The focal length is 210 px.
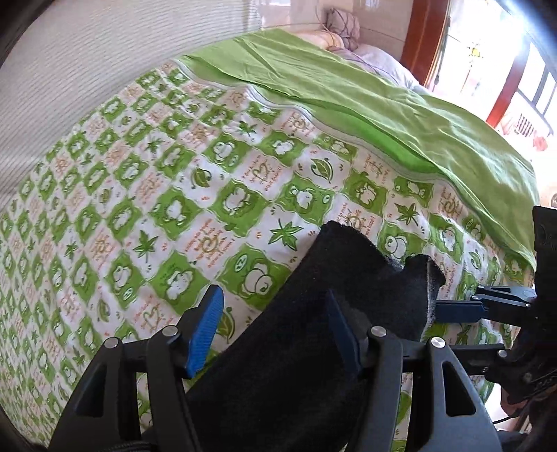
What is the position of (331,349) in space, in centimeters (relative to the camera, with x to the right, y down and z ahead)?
(3.6, 7.3, 11.8)

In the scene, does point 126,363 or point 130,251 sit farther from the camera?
point 130,251

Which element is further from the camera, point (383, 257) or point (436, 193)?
point (436, 193)

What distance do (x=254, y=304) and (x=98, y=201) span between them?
0.207 m

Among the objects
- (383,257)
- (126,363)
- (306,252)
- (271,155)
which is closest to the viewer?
(126,363)

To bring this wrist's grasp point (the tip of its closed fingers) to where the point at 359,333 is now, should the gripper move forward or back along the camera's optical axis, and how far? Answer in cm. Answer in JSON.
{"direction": "back", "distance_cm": 5.5}

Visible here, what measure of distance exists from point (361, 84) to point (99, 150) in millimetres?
438

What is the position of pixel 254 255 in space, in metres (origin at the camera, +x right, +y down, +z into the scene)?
(-0.015, 0.016, 0.162)

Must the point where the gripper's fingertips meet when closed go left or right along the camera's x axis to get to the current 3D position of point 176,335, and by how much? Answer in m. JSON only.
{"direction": "left", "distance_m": 0.038}

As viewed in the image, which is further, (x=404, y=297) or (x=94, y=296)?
(x=94, y=296)

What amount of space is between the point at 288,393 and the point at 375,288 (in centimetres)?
8.9

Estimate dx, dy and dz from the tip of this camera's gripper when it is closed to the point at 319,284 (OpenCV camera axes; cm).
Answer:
(3.0, -0.1, 0.7)

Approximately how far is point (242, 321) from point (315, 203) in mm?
111

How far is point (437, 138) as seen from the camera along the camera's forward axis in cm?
22.1

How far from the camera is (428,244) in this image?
0.152 m

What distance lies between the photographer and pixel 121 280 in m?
0.153

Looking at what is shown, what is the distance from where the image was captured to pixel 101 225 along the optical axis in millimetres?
171

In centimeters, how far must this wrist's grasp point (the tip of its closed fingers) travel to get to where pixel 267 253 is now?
3.8

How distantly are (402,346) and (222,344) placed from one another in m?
0.118

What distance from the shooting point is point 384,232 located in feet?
0.544

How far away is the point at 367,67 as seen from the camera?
2.189ft

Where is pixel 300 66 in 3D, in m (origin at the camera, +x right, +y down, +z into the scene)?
(0.048, -0.305, 0.300)

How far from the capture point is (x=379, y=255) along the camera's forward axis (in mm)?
141

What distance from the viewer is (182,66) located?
10.52 inches

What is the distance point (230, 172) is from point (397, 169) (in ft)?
0.579

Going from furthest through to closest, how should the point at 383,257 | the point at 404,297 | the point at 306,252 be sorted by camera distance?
the point at 306,252 > the point at 383,257 > the point at 404,297

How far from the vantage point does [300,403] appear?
0.102m
